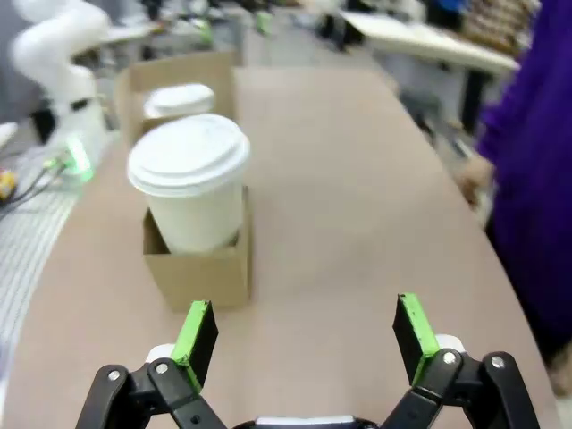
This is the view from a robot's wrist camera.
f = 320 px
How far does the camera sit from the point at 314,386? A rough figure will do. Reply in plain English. Along the camera's viewing axis, the point at 314,386 is 27 centimetres out.
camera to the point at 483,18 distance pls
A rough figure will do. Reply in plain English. Looking through the camera, the point at 483,18 is about 162 centimetres away.
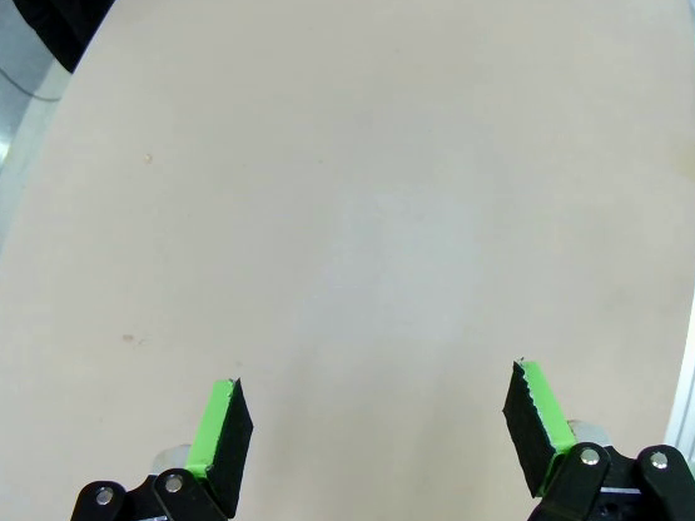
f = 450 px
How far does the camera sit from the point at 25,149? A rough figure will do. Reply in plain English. Along the camera's viewing axis, the point at 25,149 is 135 centimetres out.
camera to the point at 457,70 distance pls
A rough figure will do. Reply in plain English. Looking through the camera, the point at 457,70 is about 35 centimetres away.
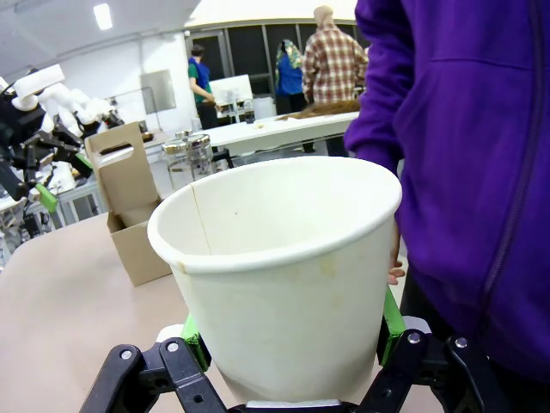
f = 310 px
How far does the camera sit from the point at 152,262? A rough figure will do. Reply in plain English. Along the camera's viewing axis, the point at 152,262 is 43 centimetres out.
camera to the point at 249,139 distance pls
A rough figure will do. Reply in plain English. Looking through the camera, the point at 249,139 is about 153 centimetres away.
